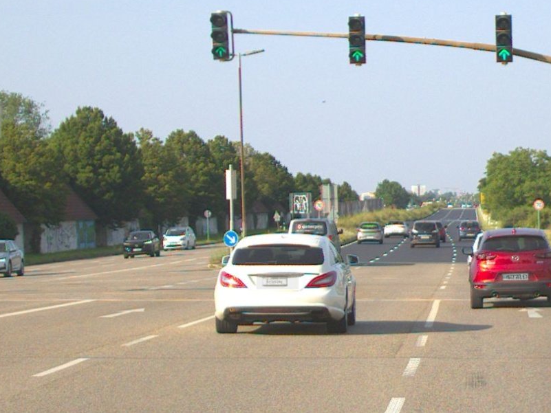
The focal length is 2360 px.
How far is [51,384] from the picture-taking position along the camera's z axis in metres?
22.3

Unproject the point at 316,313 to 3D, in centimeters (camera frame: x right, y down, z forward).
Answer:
(56, 145, 3218)

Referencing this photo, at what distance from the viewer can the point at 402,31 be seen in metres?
55.8

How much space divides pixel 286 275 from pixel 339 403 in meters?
12.5

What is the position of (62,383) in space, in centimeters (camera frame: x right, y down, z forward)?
(-202, 166, 2245)

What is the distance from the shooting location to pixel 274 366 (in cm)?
2471

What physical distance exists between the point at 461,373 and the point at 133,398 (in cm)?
430

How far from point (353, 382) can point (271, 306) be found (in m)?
9.56

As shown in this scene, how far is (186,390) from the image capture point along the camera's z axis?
21371mm

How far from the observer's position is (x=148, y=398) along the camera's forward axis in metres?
20.5

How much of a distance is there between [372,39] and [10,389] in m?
34.5

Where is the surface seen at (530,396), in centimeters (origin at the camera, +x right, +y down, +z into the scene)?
(222, 164, 2040)

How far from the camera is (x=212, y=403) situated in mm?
19627

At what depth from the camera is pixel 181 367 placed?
2450 cm

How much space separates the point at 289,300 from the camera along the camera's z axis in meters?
32.0

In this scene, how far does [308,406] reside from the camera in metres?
19.4
